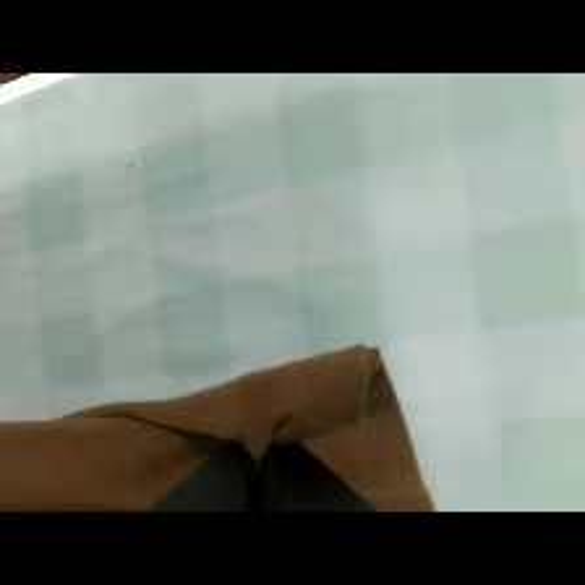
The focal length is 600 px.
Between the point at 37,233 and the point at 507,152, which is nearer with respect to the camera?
the point at 507,152

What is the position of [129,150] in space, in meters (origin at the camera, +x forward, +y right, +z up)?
(0.318, -0.066, 0.093)

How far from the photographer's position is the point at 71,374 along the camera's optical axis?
334 millimetres

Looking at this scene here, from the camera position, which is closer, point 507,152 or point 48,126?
point 507,152

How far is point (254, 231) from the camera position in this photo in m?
0.293

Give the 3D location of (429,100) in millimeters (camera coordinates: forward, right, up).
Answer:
(262, 77, 98)

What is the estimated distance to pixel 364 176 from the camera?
0.894 feet

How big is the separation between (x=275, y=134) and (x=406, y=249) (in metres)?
0.084

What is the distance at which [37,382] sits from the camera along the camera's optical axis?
0.342 meters

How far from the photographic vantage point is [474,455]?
25.5cm

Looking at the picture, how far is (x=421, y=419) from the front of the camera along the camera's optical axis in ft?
0.866

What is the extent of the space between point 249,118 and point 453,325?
13.8 cm

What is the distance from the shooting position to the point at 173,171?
0.308 meters

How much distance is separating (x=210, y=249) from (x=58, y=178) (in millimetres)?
103

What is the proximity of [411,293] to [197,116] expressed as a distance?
140 millimetres

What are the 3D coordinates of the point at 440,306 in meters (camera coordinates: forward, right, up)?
(0.260, 0.081, 0.008)

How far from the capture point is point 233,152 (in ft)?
0.971

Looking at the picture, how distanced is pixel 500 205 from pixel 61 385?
243mm

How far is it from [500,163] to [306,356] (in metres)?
0.118

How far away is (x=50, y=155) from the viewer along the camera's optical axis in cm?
33.7

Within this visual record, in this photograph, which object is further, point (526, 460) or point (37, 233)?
point (37, 233)
